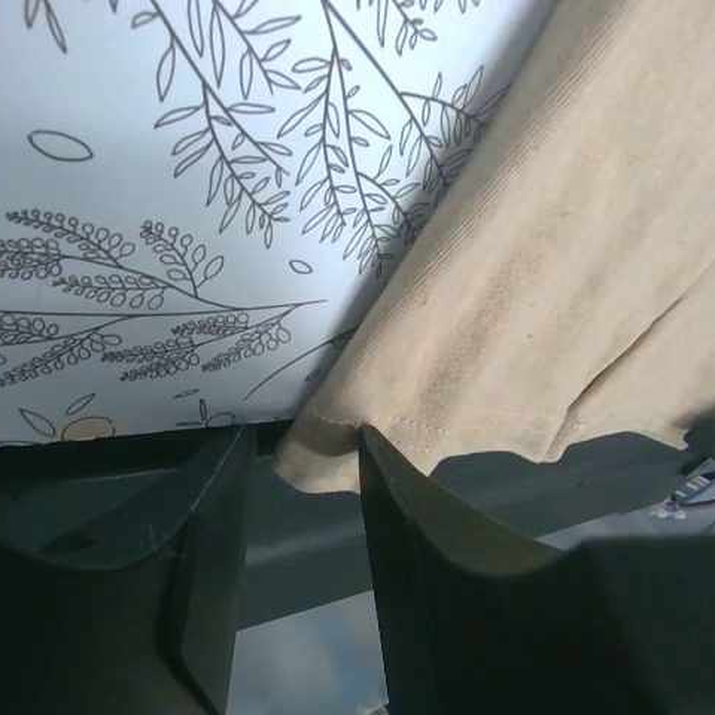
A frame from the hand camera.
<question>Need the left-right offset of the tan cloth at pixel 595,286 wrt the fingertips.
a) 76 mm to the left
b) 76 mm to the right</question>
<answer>b</answer>
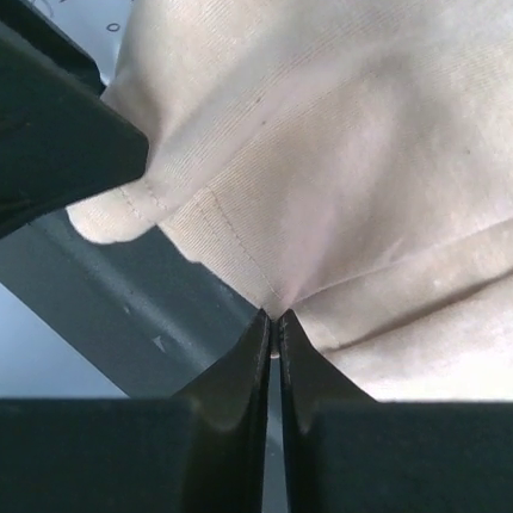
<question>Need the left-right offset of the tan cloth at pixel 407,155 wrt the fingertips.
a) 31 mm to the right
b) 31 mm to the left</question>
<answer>a</answer>
